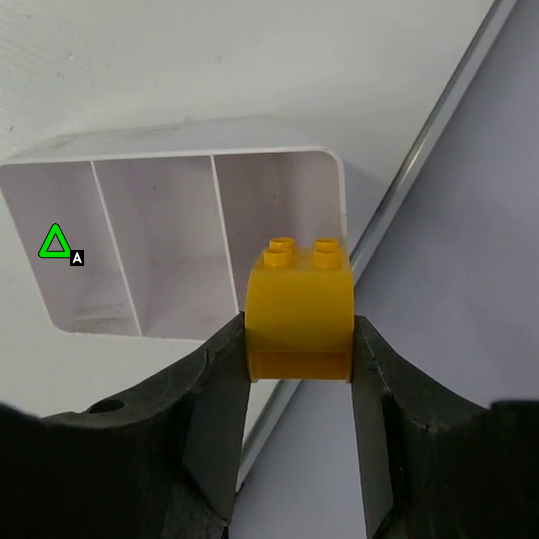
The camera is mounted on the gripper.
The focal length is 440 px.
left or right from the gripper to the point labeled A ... left
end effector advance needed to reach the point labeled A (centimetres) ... 8.8
